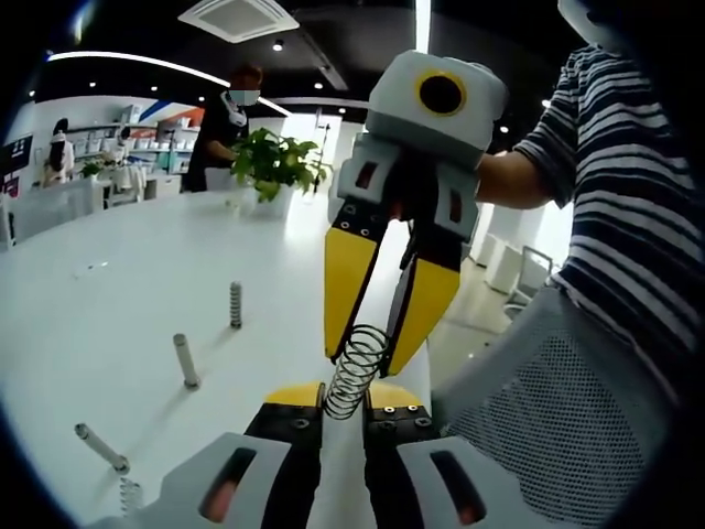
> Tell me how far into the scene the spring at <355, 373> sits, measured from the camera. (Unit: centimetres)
Depth: 7.6 cm.
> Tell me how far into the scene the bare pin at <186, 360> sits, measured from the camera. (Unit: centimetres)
Depth: 14.3 cm.
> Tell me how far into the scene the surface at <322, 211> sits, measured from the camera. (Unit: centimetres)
Depth: 112.7 cm.
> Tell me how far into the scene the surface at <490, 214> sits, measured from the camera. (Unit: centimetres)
Depth: 429.6 cm.
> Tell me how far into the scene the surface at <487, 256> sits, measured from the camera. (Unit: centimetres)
Depth: 427.3 cm.
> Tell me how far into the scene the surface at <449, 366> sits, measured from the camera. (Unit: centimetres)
Depth: 154.8 cm.
